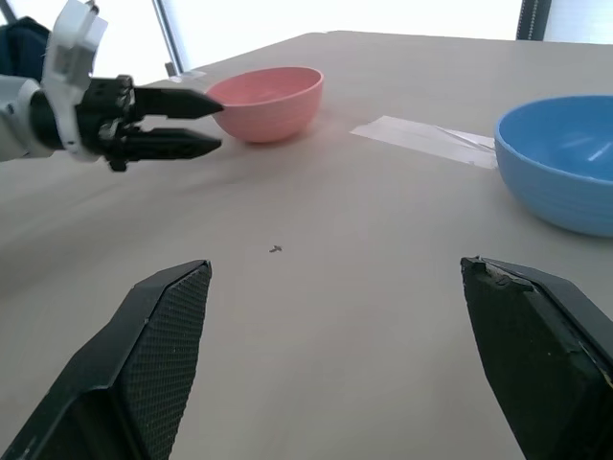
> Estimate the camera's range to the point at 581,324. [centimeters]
I'd say 6.3 cm.
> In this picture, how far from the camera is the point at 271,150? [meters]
I'd say 0.397 m.
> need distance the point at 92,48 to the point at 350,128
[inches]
My estimate is 10.0 in.
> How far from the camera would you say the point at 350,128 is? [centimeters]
Maybe 41.6 cm.
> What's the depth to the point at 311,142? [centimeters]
It's about 40.1 cm away.
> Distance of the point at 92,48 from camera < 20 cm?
No.
